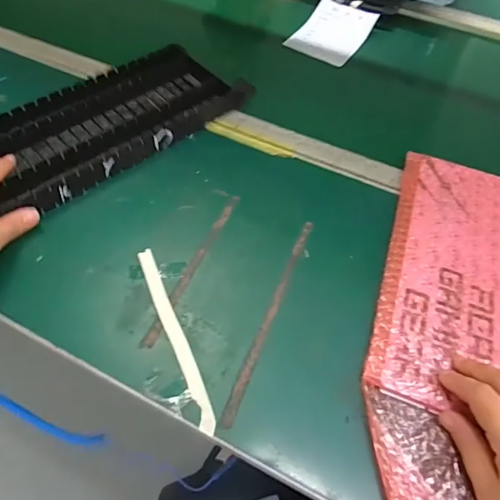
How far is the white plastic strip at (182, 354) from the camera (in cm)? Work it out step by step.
Edge pixels: (144, 250), (212, 436)
Physical size: about 17.1 cm
Apparent size = sqrt((212 - 144)^2 + (436 - 250)^2) = 198 px
Focal length: about 430 px
Depth = focal length * physical size / apparent size = 430 * 17.1 / 198 = 37.1 cm
